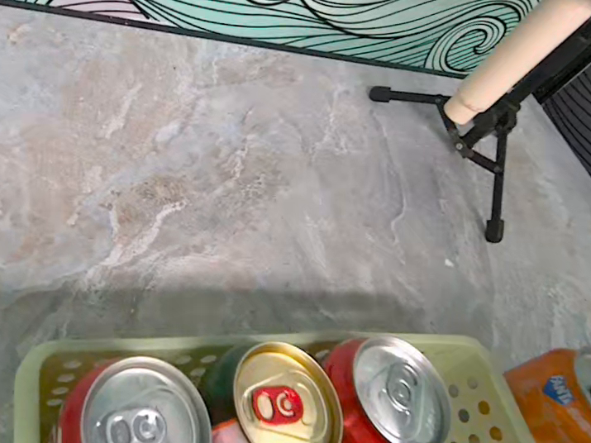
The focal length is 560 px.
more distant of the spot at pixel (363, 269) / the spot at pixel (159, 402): The spot at pixel (363, 269).
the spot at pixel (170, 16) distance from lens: 574 millimeters.
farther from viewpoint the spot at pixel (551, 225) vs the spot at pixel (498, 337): The spot at pixel (551, 225).
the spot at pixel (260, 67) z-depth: 587 millimeters.
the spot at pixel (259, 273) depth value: 441 millimeters.
